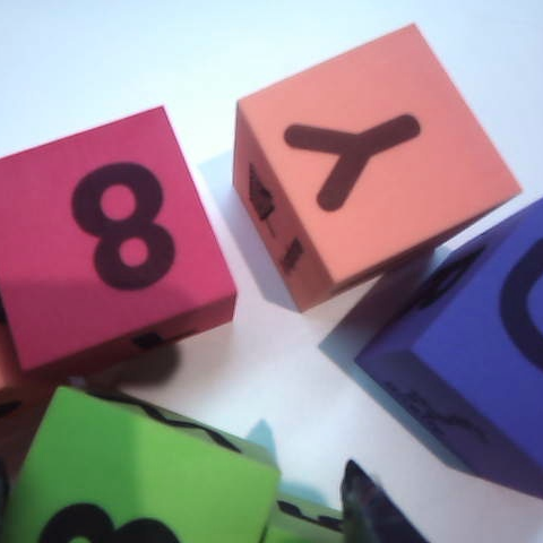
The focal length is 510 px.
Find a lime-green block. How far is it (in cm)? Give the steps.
Location: (146, 476)
Endpoints: (23, 465), (268, 465)
Span in the image = 268 - 23 = 245 px
True span ≈ 5.1 cm
Distance = focal length · true span / span in the image = 510 · 5.1 / 245 = 10.6 cm
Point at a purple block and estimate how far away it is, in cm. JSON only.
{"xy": [483, 341], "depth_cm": 11.2}
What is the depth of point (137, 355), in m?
0.156
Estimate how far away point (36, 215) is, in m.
0.117
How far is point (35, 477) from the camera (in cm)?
10.6
